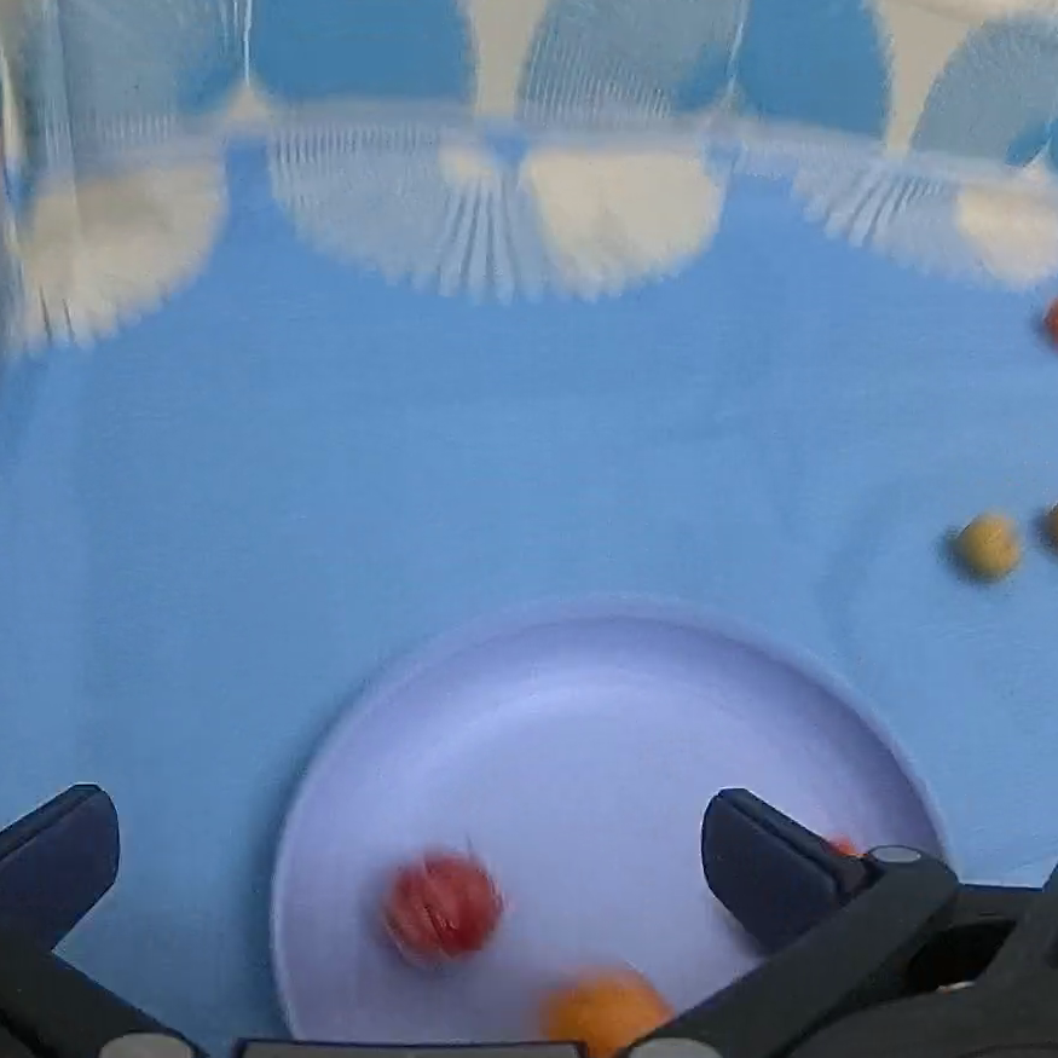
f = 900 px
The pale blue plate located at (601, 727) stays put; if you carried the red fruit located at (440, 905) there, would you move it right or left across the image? right
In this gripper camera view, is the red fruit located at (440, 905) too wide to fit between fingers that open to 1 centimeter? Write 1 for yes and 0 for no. 1
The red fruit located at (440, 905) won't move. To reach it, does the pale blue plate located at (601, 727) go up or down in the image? down
